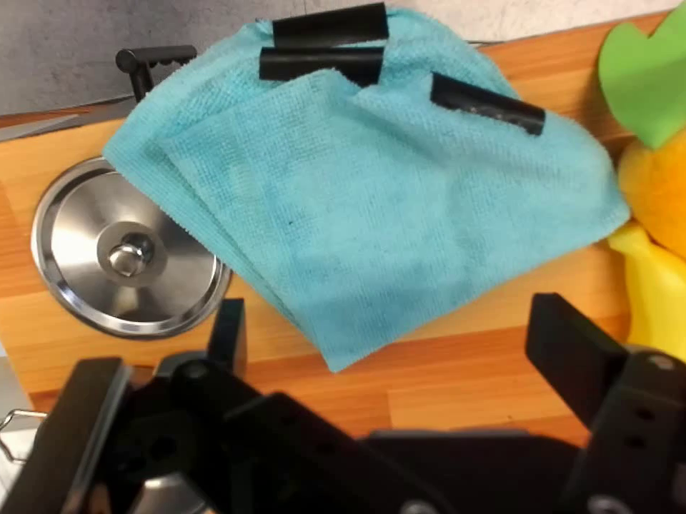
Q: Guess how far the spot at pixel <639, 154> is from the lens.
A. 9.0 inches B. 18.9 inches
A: A.
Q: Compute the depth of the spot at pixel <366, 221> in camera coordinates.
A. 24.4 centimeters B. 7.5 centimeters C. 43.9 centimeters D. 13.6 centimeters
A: A.
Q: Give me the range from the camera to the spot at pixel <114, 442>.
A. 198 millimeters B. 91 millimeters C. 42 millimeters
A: B.
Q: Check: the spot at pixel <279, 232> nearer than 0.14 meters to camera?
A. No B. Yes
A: A.
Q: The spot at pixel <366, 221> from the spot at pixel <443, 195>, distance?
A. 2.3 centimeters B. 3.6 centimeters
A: B.
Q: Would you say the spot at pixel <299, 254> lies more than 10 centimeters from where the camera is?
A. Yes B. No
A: A.
